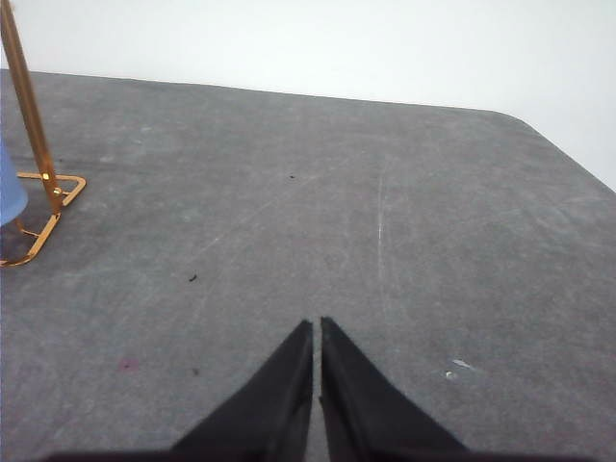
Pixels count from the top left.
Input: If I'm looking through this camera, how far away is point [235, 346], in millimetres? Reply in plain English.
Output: The distance from the camera to point [235, 346] is 258 millimeters.
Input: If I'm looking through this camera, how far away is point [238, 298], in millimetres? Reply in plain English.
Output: The distance from the camera to point [238, 298] is 293 millimeters.
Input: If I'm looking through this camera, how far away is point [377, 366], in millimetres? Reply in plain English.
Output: The distance from the camera to point [377, 366] is 258 millimeters.
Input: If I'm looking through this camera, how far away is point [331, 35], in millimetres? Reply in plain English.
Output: The distance from the camera to point [331, 35] is 640 millimeters.
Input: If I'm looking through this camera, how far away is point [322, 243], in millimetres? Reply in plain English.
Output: The distance from the camera to point [322, 243] is 357 millimeters.
